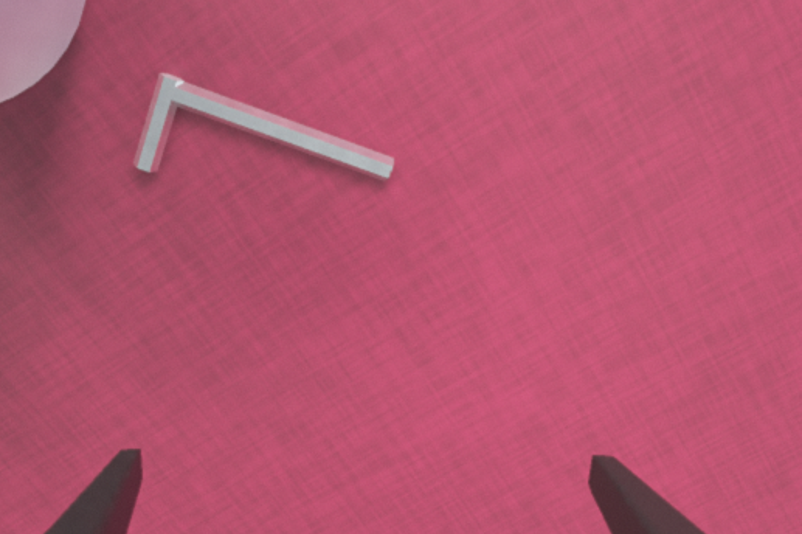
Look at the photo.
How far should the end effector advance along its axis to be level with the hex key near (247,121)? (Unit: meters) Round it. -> I'd say 0.08 meters.
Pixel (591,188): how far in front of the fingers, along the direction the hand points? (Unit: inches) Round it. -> Approx. 4 inches.
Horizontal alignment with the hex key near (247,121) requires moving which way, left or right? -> Left.
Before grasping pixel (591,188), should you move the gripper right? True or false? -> true
